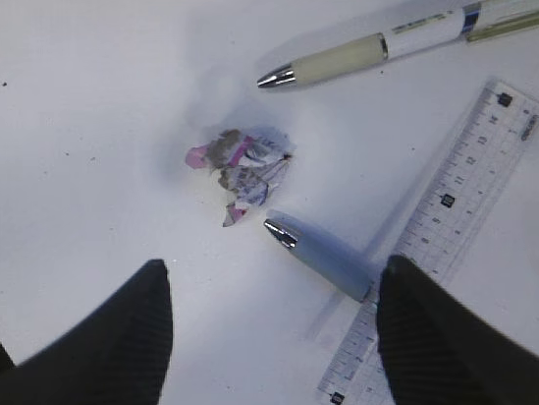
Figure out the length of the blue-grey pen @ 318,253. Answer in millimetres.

approx. 54 mm

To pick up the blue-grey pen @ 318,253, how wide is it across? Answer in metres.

approx. 0.013 m

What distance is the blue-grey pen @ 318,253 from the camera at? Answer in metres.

approx. 0.214 m

